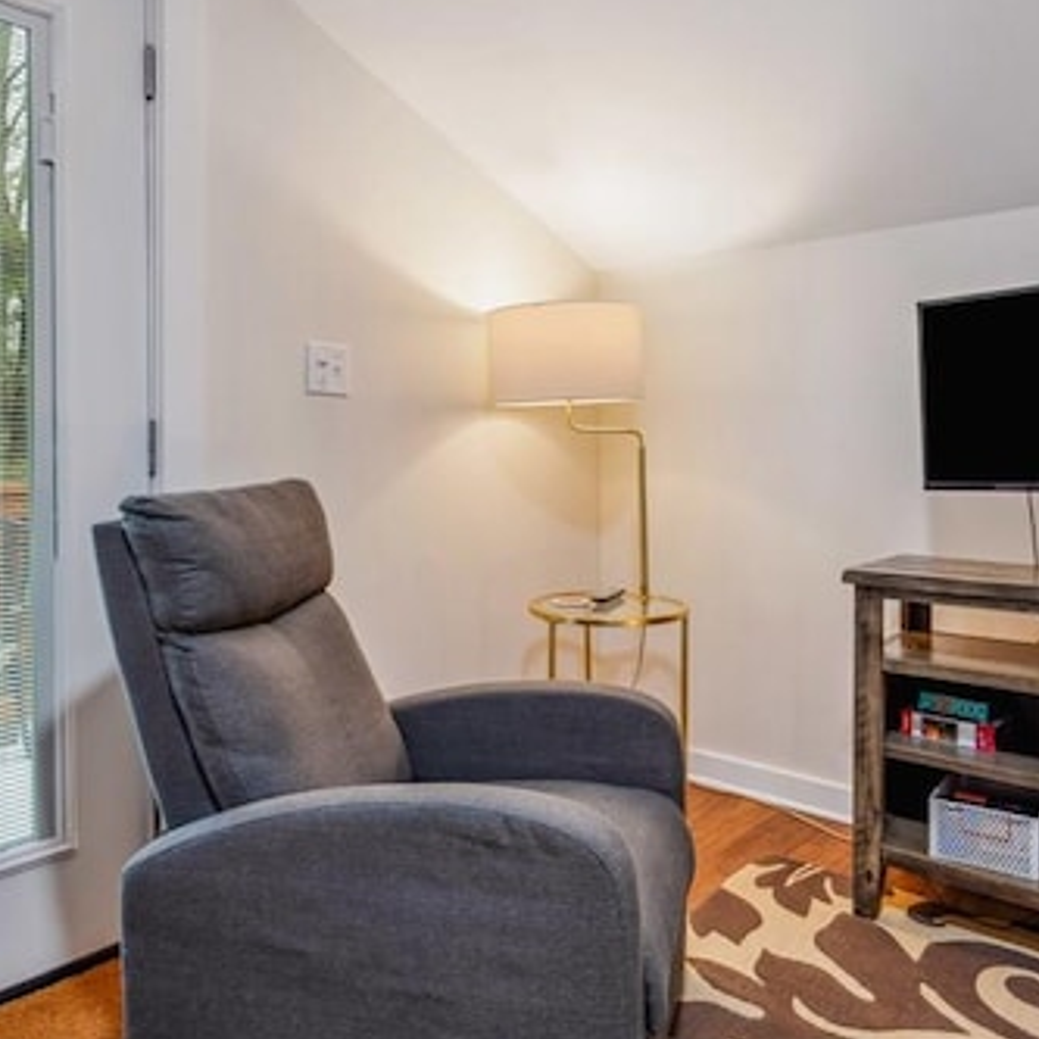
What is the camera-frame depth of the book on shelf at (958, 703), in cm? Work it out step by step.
Opposite edges: (915, 698), (993, 714)
Actual span parallel to the image plane ≈ 17.2 cm
Apparent span = sqrt((993 - 915)^2 + (714 - 698)^2) = 80 px
Focal length ≈ 930 px
Distance from the camera = focal length * actual span / apparent span = 930 * 17.2 / 80 = 199.9 cm
